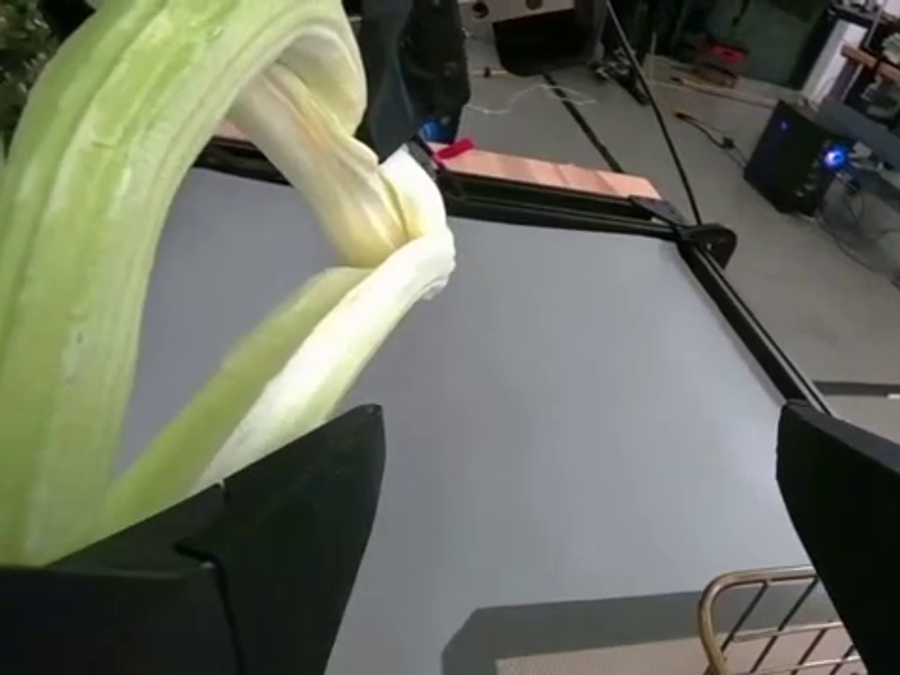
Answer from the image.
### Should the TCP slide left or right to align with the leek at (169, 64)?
Pretty sure it's left.

